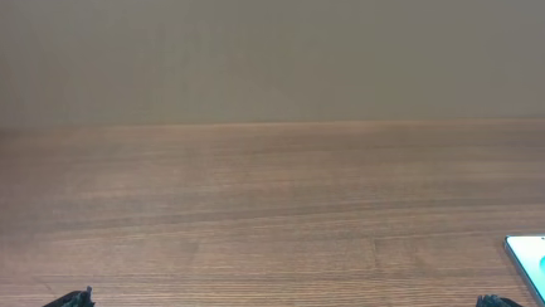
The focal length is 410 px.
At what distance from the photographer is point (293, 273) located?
0.344m

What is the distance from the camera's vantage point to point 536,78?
590mm

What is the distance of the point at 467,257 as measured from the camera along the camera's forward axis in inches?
13.72

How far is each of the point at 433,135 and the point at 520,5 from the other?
20.9 cm

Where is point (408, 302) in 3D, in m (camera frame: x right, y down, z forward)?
(0.107, 0.117, 0.308)

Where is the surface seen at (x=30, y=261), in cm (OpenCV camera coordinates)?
(-22.0, 9.9, 37.8)

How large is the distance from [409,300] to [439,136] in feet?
1.043

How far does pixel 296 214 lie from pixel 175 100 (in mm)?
306

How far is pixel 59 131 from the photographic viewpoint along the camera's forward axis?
25.53 inches

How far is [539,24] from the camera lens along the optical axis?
21.79 inches

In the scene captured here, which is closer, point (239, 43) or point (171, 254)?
point (171, 254)

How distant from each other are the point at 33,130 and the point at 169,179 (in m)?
0.303

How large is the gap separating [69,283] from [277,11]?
41.1 cm

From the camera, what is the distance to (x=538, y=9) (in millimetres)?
544

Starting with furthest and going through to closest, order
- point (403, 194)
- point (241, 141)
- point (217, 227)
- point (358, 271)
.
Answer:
point (241, 141) > point (403, 194) > point (217, 227) > point (358, 271)

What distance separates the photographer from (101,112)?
0.646 meters

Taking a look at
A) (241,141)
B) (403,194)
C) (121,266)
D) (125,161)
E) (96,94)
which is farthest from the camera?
(96,94)

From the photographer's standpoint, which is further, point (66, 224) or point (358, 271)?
point (66, 224)

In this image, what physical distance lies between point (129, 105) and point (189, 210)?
0.275 metres

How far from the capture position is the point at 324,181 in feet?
1.557

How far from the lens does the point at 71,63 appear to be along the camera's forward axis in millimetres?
612

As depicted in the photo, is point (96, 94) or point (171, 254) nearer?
point (171, 254)

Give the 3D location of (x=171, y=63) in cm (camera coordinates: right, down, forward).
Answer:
(-14.5, -12.9, 60.5)
